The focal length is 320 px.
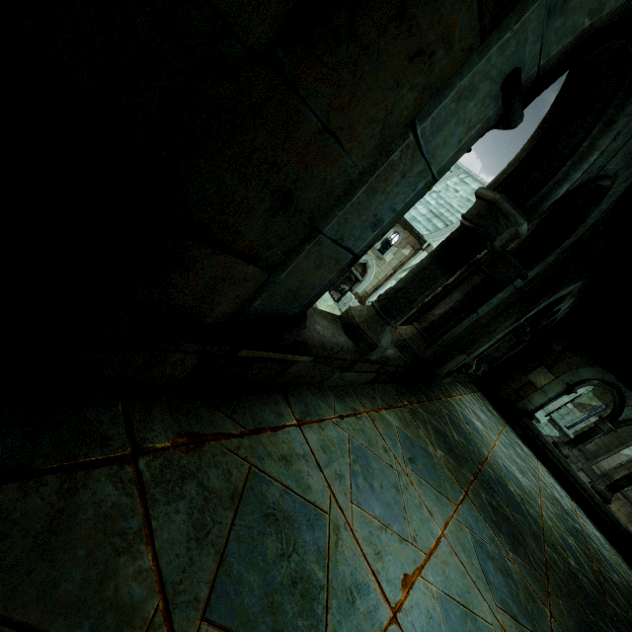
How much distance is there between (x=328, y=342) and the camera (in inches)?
69.9

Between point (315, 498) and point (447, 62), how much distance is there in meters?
1.62

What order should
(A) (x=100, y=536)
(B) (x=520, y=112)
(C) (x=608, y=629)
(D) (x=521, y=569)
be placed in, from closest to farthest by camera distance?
1. (A) (x=100, y=536)
2. (B) (x=520, y=112)
3. (D) (x=521, y=569)
4. (C) (x=608, y=629)

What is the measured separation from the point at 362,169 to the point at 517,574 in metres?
3.08

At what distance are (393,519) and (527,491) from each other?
379 centimetres

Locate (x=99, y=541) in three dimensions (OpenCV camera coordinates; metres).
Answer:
(-0.55, 0.57, 0.80)

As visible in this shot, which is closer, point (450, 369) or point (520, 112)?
point (520, 112)

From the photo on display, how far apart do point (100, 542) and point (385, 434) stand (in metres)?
1.94

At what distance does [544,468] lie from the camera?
6.71 metres

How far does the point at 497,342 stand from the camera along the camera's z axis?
5.28 m

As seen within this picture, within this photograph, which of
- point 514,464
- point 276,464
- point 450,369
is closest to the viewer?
point 276,464

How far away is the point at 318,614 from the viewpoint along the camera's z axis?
1067 mm

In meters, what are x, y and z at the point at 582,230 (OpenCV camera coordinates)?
(2.06, -0.66, 2.44)

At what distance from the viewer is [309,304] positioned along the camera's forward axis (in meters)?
1.30

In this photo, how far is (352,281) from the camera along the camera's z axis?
2556cm

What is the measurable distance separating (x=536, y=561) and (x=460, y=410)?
2.14 m

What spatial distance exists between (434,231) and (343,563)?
2221cm

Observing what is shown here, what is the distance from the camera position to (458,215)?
21.6m

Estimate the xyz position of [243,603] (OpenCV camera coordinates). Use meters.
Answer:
(-0.21, 0.85, 0.93)

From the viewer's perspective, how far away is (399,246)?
2177cm

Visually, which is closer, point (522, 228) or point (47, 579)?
point (47, 579)

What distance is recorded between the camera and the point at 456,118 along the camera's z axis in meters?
0.92
